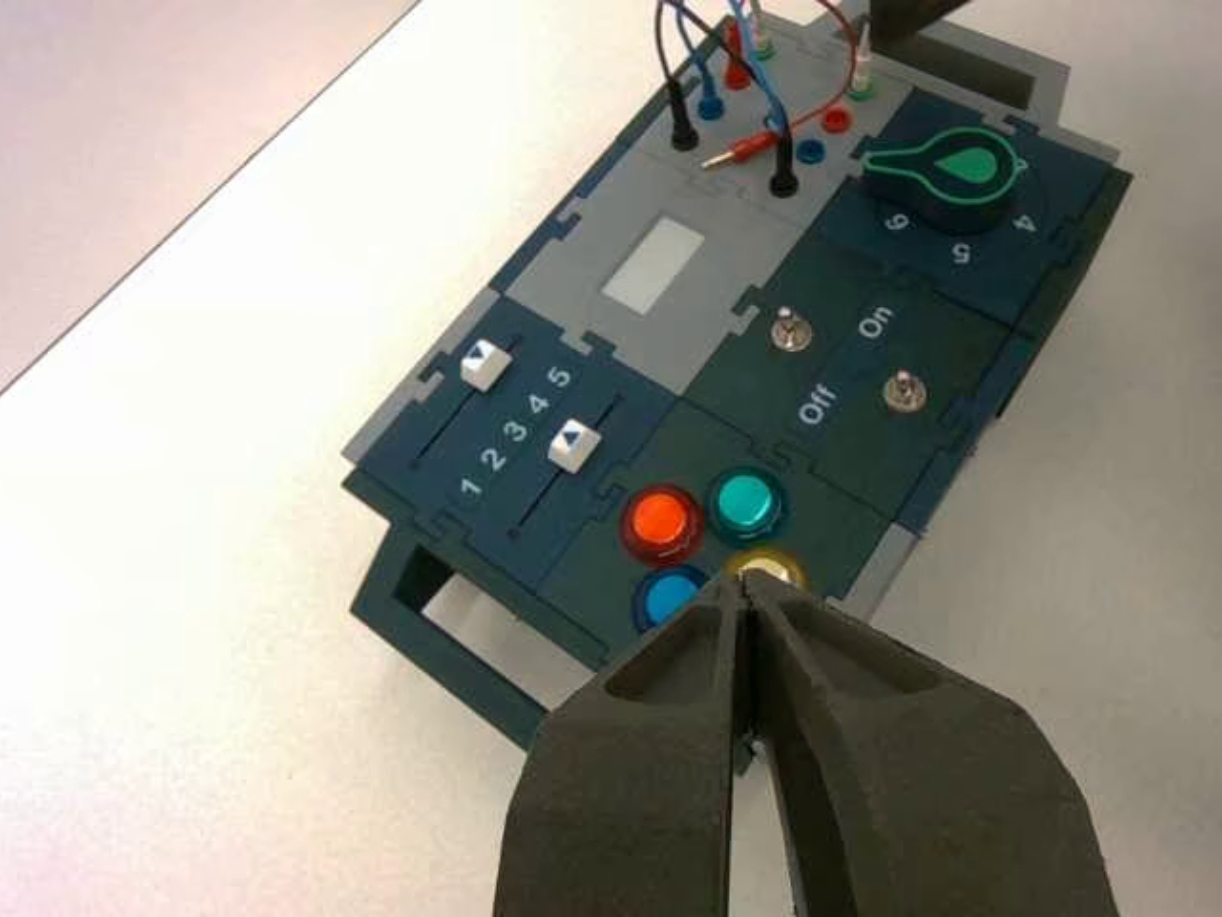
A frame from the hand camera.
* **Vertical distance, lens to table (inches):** 15.4
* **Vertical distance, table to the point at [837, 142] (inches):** 3.4
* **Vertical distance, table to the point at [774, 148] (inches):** 3.4
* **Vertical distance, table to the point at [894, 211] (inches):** 3.4
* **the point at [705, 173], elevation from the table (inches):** 3.4
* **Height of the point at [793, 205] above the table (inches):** 3.4
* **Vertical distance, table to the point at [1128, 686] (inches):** 0.0
